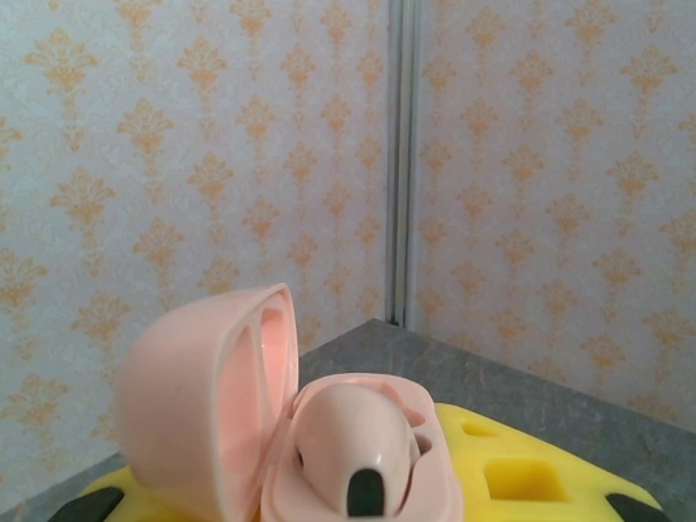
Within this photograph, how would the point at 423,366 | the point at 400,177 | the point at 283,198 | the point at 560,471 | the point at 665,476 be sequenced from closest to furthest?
the point at 560,471 → the point at 665,476 → the point at 283,198 → the point at 423,366 → the point at 400,177

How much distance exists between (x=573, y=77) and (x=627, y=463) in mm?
460

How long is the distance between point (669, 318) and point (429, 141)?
41.3 centimetres

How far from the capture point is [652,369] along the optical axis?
669mm

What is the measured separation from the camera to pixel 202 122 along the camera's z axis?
1.861 ft

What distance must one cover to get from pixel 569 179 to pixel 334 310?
392 millimetres

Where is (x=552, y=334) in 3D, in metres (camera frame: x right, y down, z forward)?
(0.299, 0.106, 0.749)

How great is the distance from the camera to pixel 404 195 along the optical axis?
0.834 meters

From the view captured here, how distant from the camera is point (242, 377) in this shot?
2.58 inches

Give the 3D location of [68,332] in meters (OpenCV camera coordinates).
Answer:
(-0.274, 0.070, 0.508)

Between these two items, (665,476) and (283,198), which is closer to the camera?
(665,476)

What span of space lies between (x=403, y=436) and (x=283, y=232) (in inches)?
25.17

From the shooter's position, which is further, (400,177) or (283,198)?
(400,177)

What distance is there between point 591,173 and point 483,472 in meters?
0.675

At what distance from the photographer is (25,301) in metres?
0.472

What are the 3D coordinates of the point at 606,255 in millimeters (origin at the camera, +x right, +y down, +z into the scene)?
(341, -7, 670)

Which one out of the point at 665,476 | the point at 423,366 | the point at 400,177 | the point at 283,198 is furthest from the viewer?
the point at 400,177

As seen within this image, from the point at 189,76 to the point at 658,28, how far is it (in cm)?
53.1

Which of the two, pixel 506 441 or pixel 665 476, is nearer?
pixel 506 441

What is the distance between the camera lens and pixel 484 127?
737mm

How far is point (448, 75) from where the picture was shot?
75.4 centimetres

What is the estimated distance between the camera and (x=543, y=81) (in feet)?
2.192

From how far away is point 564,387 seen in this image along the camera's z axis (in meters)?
0.687
